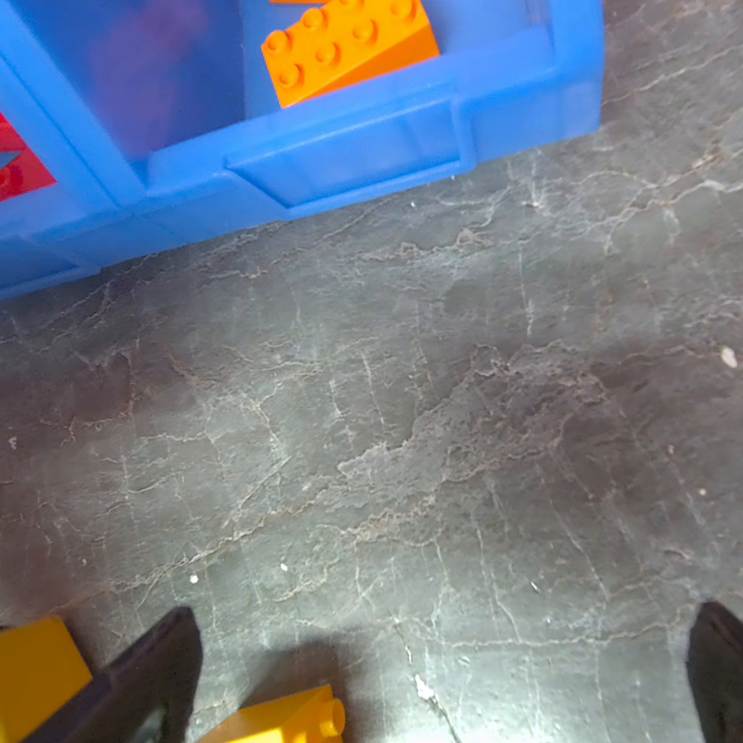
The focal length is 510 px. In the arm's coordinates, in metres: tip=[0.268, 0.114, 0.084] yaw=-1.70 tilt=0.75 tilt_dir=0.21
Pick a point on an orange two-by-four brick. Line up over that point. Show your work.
Orange two-by-four brick: pixel (359, 38)
Where the gripper would land: (501, 568)
Offset right in the image ~ -0.040 m
Offset up in the image ~ 0.174 m
Image right, in the arm's axes = (cos(yaw), sin(yaw)) = (cos(-1.70), sin(-1.70)) = (-0.129, -0.992)
Image up, in the arm's axes = (-sin(yaw), cos(yaw)) = (0.992, -0.129)
Move = offset right * image right + offset up * image up = -0.040 * (-0.129, -0.992) + 0.174 * (0.992, -0.129) = (0.178, 0.017) m
Target = tip + move = (0.268, 0.114) + (0.178, 0.017) = (0.446, 0.131) m
Length of the move = sqrt(0.178**2 + 0.017**2) = 0.179 m
Lined up to begin with (within 0.02 m)? 0.179 >= 0.02, so no
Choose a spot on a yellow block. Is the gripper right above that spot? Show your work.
Yellow block: pixel (20, 671)
Where the gripper would land: (501, 568)
Offset right in the image ~ -0.166 m
Offset up in the image ~ -0.034 m
Image right, in the arm's axes = (cos(yaw), sin(yaw)) = (cos(-1.70), sin(-1.70)) = (-0.129, -0.992)
Image up, in the arm's axes = (-sin(yaw), cos(yaw)) = (0.992, -0.129)
Move = offset right * image right + offset up * image up = -0.166 * (-0.129, -0.992) + (-0.034) * (0.992, -0.129) = (-0.012, 0.169) m
Target = tip + move = (0.268, 0.114) + (-0.012, 0.169) = (0.256, 0.283) m
Length of the move = sqrt((-0.012)**2 + 0.169**2) = 0.169 m
Lined up (within 0.02 m)? 0.169 >= 0.02, so no
